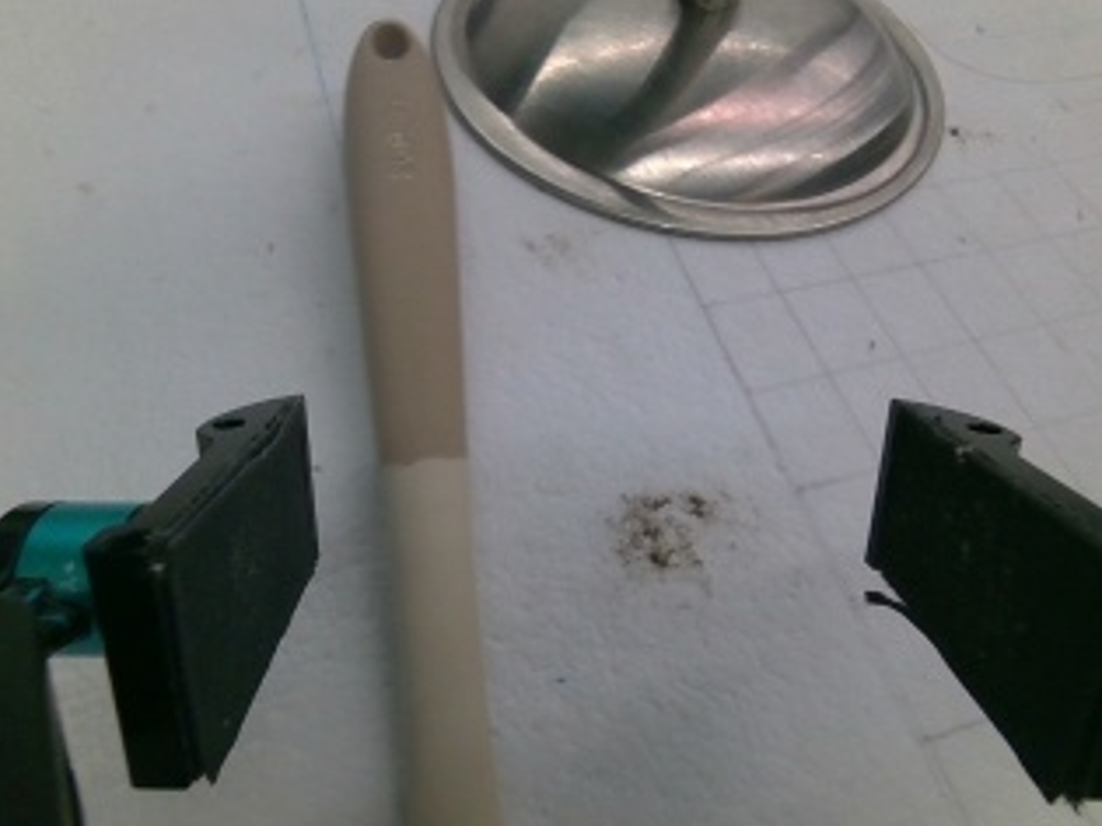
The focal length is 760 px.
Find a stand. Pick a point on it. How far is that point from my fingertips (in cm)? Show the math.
Where the fingertips would meet: at (582, 456), depth ≈ 11.4 cm
Stand: at (694, 103), depth ≈ 20.0 cm
Forward = object depth - fingertip depth = 20.0 - 11.4 = 8.6 cm
Right of the fingertips ≈ 3.7 cm
Down from the fingertips ≈ -8.7 cm
Straight-line distance = sqrt(forward^2 + right^2 + down^2) = sqrt(8.6^2 + 3.7^2 + (-8.7)^2) = 12.8 cm
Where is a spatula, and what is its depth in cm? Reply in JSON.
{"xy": [414, 425], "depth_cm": 14.9}
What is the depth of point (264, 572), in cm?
8.3
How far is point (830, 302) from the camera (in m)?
0.177
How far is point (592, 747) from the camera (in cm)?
12.3
